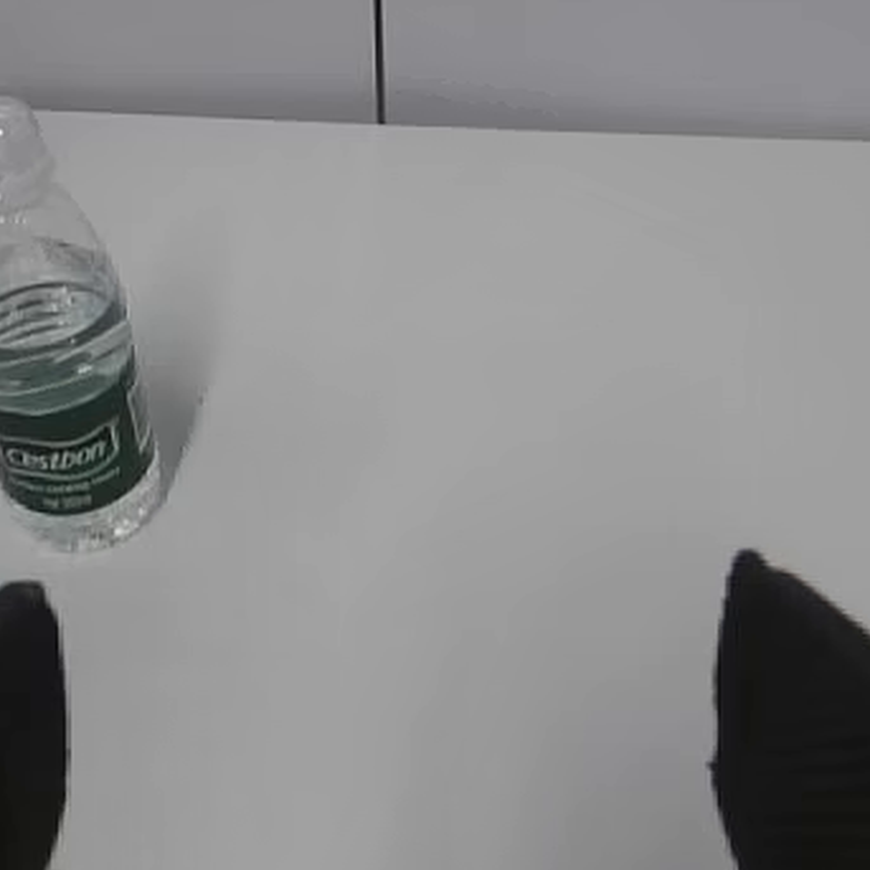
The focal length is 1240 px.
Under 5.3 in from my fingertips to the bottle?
no
